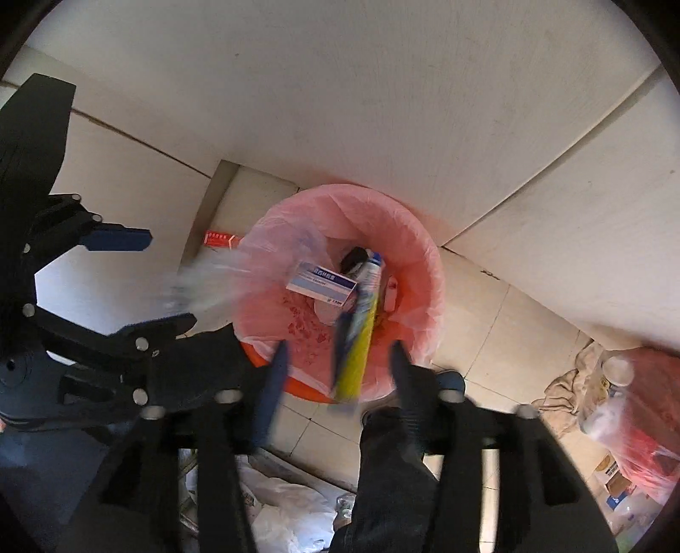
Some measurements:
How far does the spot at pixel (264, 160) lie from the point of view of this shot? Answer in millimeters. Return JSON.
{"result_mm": 437}
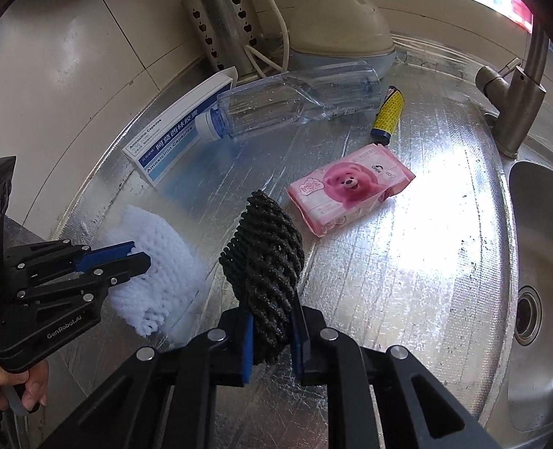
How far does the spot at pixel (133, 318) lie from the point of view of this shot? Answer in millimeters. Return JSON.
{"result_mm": 131}
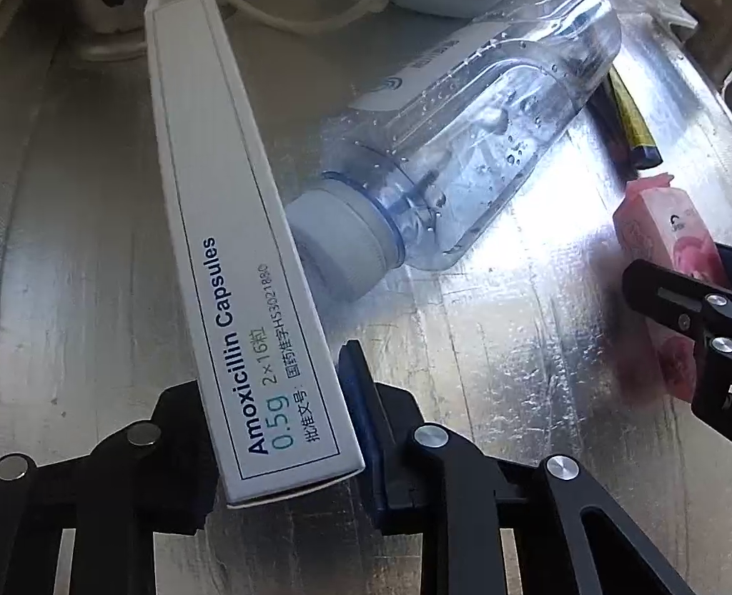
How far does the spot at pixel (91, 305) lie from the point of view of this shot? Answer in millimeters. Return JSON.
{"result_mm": 133}
